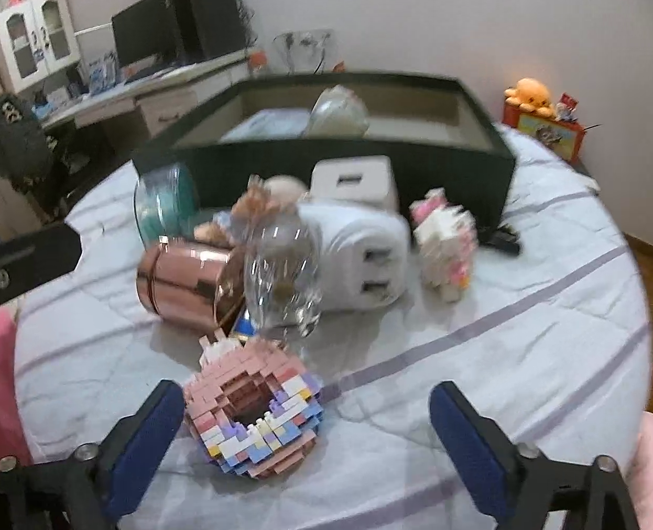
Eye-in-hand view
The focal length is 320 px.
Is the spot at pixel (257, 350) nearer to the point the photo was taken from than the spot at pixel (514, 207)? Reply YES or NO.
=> YES
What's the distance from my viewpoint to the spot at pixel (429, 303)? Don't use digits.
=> Sixteen centimetres
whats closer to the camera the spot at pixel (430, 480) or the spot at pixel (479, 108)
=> The spot at pixel (430, 480)
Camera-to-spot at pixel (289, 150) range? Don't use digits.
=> Twenty centimetres
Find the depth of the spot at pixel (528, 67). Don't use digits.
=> Ninety-seven centimetres
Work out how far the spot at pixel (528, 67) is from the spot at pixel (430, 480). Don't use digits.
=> One hundred fifty-one centimetres
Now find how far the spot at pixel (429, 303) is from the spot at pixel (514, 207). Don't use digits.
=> Thirteen centimetres
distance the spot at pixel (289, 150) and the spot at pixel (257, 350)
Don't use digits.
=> Thirteen centimetres
